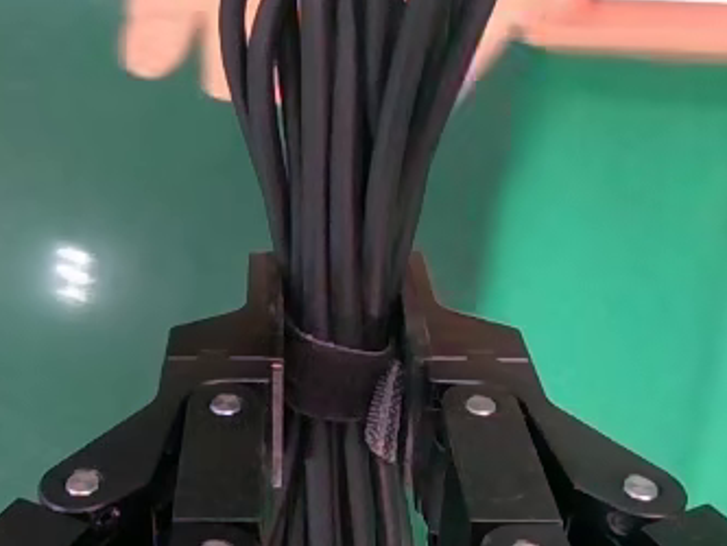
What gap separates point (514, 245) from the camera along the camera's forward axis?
0.432m

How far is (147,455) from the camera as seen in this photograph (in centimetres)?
11.3

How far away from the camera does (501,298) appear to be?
1.439 ft

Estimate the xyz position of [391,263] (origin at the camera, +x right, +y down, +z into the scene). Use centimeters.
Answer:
(0.4, -0.2, 14.8)

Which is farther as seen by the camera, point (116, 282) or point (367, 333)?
point (116, 282)

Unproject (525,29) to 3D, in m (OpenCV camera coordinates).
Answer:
(0.069, -0.106, 0.420)

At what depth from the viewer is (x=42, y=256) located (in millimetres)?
641

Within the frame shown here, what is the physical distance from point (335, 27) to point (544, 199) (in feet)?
0.969

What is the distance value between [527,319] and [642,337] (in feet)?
0.169

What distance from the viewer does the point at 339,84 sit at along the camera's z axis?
0.139 m

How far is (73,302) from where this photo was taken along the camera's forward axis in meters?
0.626

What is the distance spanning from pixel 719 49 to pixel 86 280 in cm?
41.0

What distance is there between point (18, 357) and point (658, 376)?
18.06 inches

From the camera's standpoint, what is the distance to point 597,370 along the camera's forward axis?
0.416 m

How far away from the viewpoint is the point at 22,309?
661 millimetres

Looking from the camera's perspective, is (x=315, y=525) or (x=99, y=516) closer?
(x=99, y=516)

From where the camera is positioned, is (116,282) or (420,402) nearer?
(420,402)
